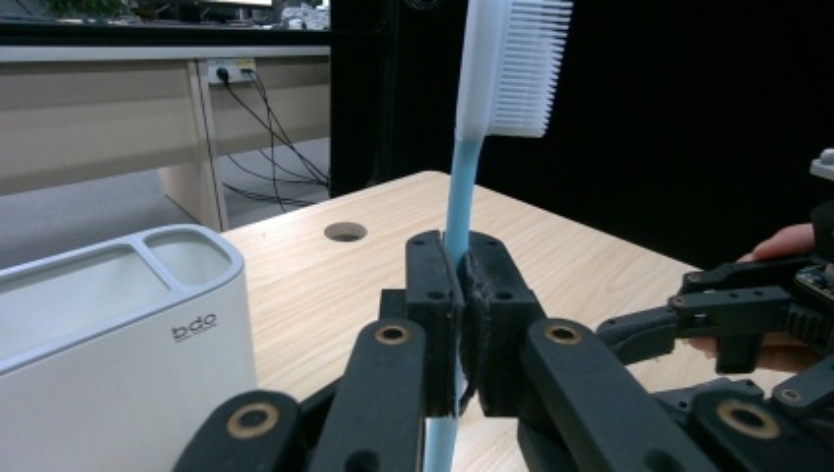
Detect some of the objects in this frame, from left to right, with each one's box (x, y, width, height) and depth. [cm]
white power outlet: [207, 59, 49, 26], 148.8 cm
wooden desk: [224, 173, 492, 299], 38.7 cm

